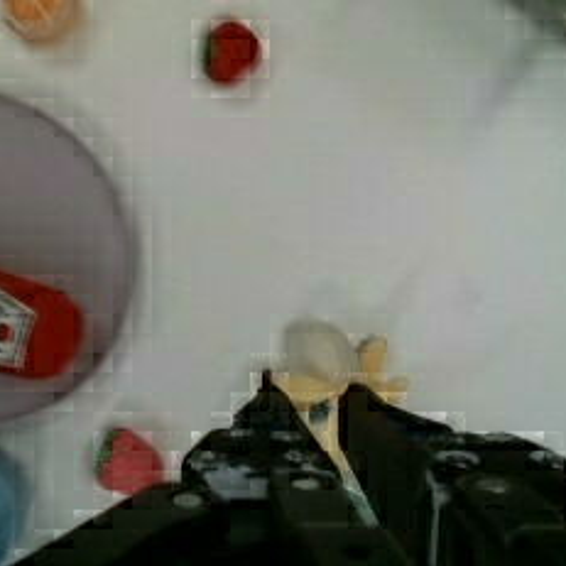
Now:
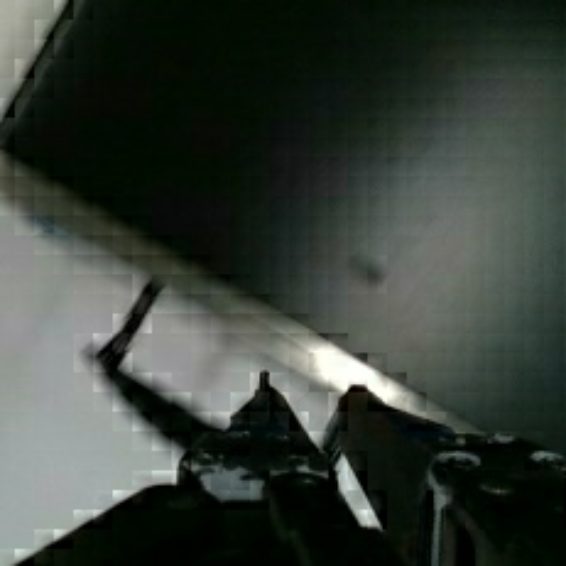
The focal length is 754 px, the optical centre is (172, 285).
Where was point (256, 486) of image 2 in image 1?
on the gripper
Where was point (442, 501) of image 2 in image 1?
on the gripper
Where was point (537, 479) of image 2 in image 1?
on the gripper
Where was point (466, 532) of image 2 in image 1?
on the gripper
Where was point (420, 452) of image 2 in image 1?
on the gripper
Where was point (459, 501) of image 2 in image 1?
on the gripper
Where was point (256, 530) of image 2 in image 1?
on the gripper
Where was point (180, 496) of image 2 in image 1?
on the gripper
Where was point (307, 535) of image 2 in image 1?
on the gripper
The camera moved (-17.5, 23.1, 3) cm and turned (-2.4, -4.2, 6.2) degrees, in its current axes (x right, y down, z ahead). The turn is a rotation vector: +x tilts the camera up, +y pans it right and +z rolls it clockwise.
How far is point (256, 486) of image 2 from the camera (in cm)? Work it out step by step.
Match in image 1: it moves with the camera, so can't triangulate
Depth ≈ 11.2 cm
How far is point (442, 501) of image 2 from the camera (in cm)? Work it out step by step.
Match in image 1: it moves with the camera, so can't triangulate
Depth ≈ 13.3 cm
